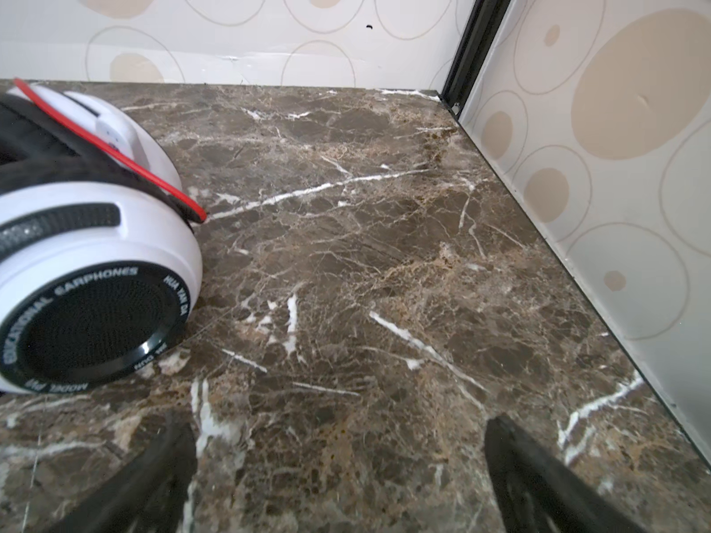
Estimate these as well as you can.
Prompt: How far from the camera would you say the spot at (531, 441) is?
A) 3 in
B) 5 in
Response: A) 3 in

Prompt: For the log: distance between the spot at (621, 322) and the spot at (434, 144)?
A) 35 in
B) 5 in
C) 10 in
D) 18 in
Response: C) 10 in

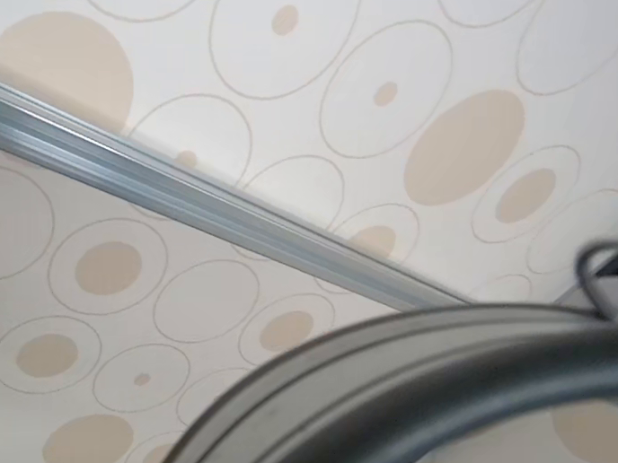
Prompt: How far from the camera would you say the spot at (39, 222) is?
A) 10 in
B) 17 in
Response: B) 17 in

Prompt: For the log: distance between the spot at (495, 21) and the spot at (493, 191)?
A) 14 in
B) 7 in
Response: B) 7 in

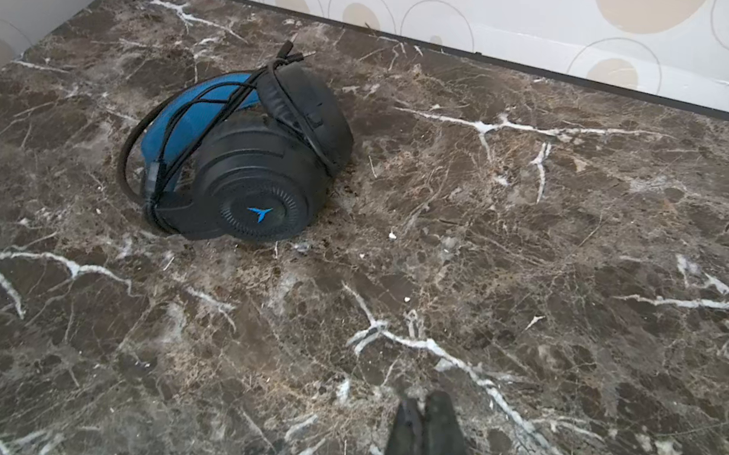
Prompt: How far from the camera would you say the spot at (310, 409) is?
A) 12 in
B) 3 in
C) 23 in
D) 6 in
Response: A) 12 in

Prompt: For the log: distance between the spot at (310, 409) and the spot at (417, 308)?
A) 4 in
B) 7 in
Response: A) 4 in

